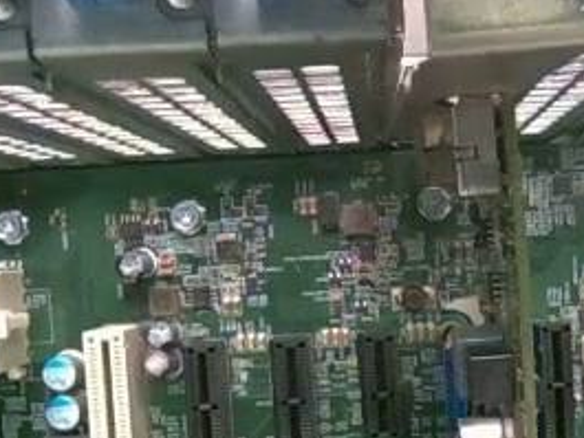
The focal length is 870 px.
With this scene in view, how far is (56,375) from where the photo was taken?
0.684 feet

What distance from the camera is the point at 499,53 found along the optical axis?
10.1 cm

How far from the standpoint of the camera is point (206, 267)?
214 mm

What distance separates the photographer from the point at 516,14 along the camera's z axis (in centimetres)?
9.9

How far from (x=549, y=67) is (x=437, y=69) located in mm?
16

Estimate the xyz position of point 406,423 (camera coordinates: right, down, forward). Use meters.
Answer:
(0.028, 0.050, 0.206)

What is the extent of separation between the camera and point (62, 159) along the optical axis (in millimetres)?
206

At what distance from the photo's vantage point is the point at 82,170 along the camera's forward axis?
0.719 feet

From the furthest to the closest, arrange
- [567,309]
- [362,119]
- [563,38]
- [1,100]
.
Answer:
[567,309]
[362,119]
[1,100]
[563,38]

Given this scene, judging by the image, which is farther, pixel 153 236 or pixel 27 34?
pixel 153 236

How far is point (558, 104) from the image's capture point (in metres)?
0.153

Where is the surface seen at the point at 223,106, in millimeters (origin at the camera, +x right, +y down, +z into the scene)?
(-10, -18, 144)

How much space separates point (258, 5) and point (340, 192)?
0.110m

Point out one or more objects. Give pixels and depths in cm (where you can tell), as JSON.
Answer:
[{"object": "gpu", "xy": [516, 322]}, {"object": "green motherboard", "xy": [300, 254], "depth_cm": 21.1}]

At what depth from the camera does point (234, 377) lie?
211mm

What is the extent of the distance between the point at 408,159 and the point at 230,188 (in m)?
0.043

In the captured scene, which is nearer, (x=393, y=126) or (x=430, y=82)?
(x=430, y=82)

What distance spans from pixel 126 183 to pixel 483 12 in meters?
0.133
